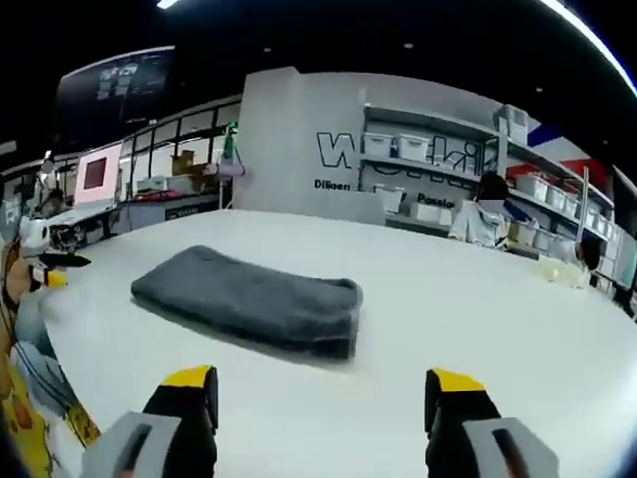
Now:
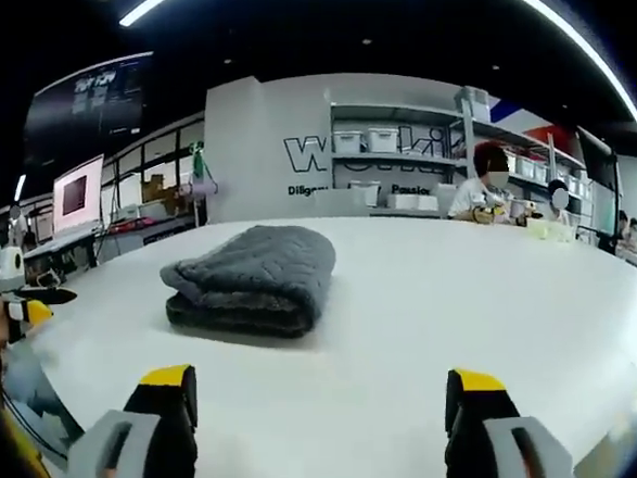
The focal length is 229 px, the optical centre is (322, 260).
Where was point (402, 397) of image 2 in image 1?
[248, 417]
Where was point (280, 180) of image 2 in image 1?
[308, 172]
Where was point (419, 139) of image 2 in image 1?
[453, 152]
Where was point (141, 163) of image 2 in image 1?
[176, 135]
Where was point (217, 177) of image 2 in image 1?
[246, 161]
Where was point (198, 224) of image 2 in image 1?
[221, 204]
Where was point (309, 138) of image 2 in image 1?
[342, 135]
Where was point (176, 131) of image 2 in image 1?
[214, 110]
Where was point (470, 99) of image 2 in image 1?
[509, 119]
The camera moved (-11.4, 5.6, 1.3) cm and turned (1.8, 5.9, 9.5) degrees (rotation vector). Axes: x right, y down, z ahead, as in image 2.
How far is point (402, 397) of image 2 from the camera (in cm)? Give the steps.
In image 1: (248, 417)
Lens distortion: too large to triangulate
Estimated depth: about 13.6 cm
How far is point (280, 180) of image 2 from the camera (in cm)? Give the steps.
In image 1: (308, 172)
Lens distortion: small
With the camera's turn undone = (308, 172) rotated by (-1.8, -5.9, -9.5) degrees = (271, 184)
Disparity in x = 271 - 280 = -9 px, too small to triangulate
Estimated depth: about 283.7 cm
